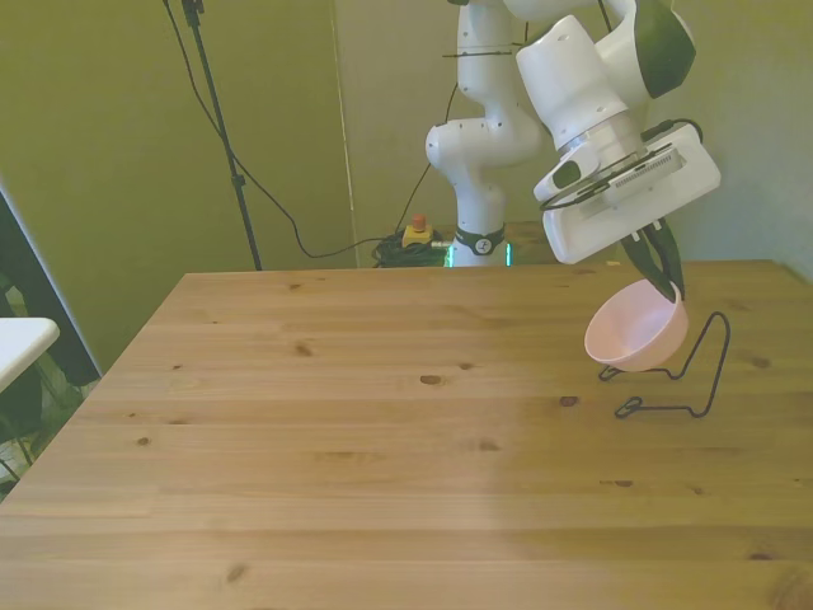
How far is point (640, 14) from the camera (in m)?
0.577
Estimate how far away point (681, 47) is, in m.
0.559
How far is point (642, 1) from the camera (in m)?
0.589
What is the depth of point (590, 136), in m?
0.543
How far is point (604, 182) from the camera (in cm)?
56.3
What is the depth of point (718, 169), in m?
0.559
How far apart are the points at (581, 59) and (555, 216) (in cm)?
16.6
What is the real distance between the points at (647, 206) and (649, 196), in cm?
1.2
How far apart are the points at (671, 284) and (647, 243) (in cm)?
5.5
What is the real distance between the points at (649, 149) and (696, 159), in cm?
5.2
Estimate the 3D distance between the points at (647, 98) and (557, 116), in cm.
13.5
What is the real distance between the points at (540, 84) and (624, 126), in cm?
10.2
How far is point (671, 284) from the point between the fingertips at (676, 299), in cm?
2.4
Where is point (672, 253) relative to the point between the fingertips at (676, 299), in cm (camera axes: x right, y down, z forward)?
-1.2, -5.2, -1.5
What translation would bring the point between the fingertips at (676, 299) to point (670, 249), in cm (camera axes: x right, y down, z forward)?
-1.5, -5.7, -1.5
